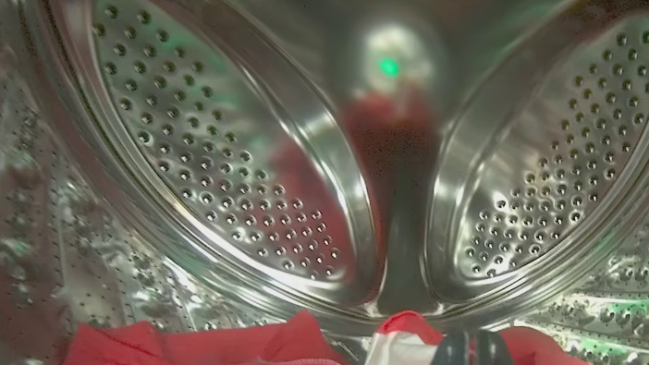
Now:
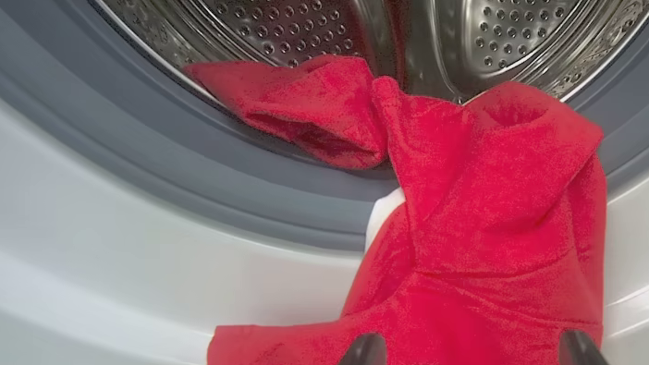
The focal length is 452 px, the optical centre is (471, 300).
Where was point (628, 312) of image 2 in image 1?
out of view
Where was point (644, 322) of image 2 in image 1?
out of view
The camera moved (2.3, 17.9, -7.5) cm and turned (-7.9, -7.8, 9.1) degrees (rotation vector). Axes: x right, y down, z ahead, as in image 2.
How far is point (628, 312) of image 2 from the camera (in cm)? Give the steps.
In image 1: out of view, so can't triangulate
Estimated depth: about 26.8 cm
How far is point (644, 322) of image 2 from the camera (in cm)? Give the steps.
In image 1: out of view, so can't triangulate
Estimated depth: about 26.6 cm
